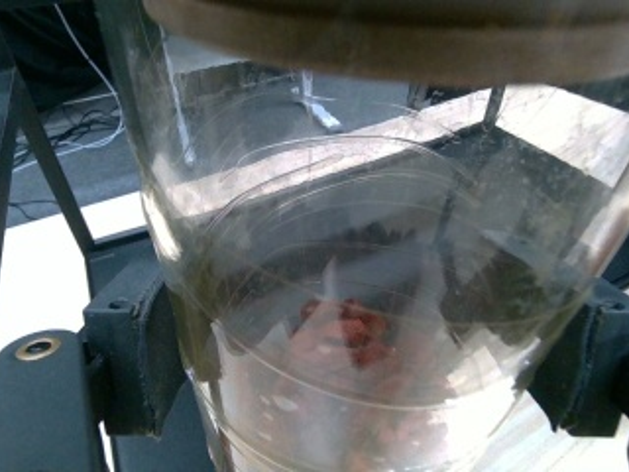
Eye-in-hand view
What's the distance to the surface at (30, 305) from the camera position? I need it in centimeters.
About 27.1 centimeters.
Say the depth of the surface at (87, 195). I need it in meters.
About 1.566 meters.
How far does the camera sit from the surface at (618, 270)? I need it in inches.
About 10.8 inches.
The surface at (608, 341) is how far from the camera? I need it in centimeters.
About 7.3 centimeters.
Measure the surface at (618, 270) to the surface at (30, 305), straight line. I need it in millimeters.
About 379 millimeters.
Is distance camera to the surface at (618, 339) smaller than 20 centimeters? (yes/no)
Yes.
